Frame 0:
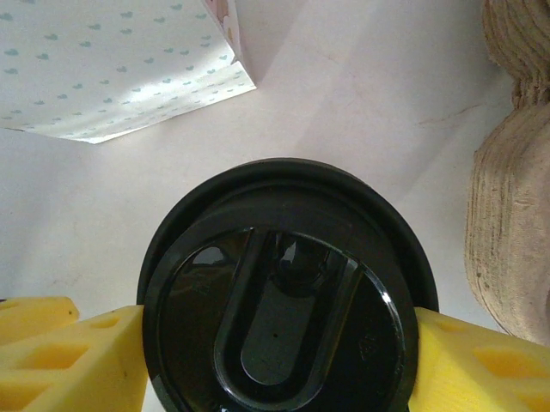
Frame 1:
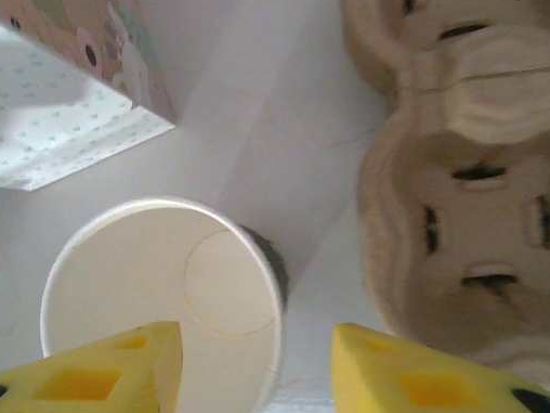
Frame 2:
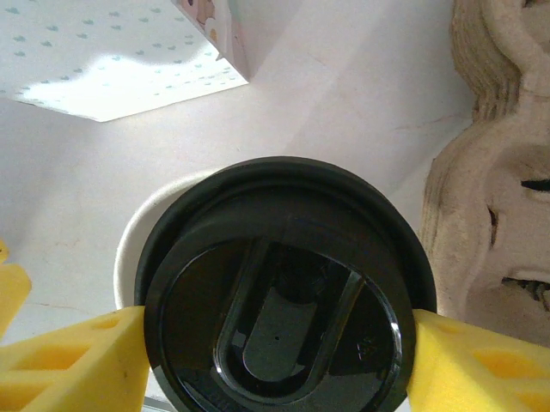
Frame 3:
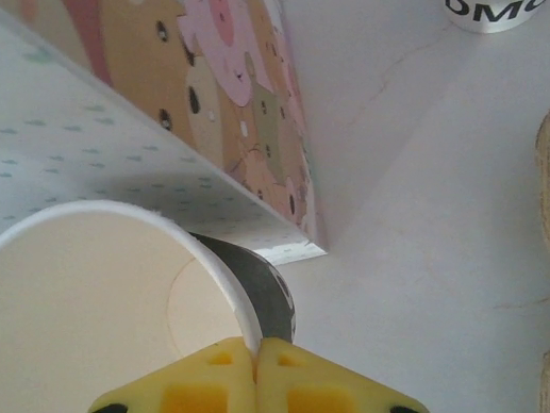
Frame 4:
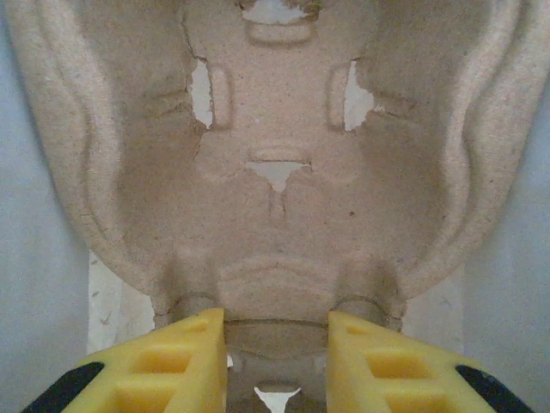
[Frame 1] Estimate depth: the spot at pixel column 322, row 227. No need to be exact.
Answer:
24 cm.
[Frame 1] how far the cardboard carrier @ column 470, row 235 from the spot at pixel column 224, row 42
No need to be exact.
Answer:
17 cm.
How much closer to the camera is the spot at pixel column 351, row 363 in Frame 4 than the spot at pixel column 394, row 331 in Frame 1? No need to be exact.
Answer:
9 cm.
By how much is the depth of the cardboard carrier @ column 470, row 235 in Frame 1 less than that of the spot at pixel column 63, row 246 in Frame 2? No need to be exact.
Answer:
6 cm.
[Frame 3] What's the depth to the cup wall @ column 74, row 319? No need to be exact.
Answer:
13 cm.
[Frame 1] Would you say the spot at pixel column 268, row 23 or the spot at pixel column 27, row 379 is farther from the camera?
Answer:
The spot at pixel column 268, row 23.
